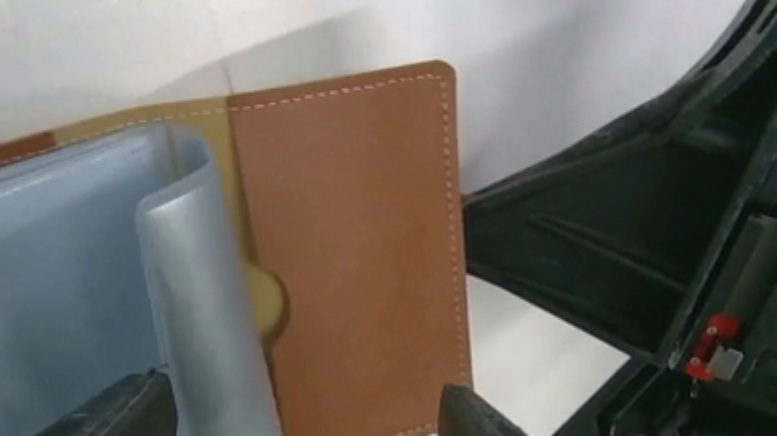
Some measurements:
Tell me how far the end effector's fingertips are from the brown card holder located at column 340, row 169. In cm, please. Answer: 6.4
